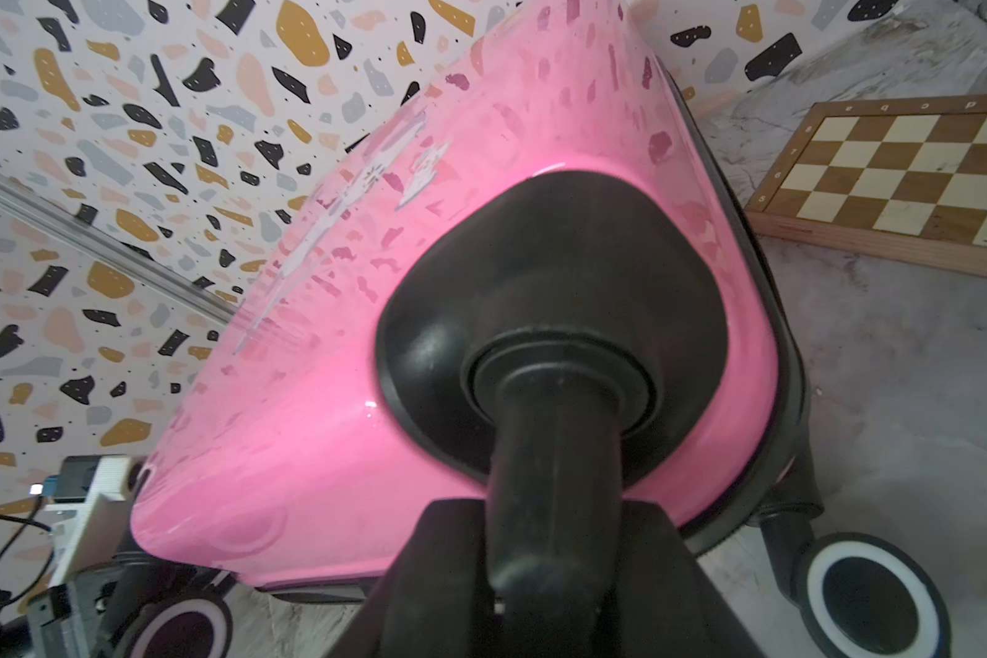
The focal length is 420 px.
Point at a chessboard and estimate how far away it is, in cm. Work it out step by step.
Position in the image: (906, 179)
Edges: (944, 268), (976, 95)
Size in the image = sqrt((976 - 944)^2 + (268 - 95)^2) = 176 px
Real size: about 12.1 cm
Depth = focal length * real size / size in the image = 420 * 12.1 / 176 = 28.9 cm
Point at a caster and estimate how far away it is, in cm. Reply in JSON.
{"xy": [869, 599], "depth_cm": 18.2}
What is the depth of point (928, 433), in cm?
23.6
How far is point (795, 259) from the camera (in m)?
0.337
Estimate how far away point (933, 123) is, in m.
0.293
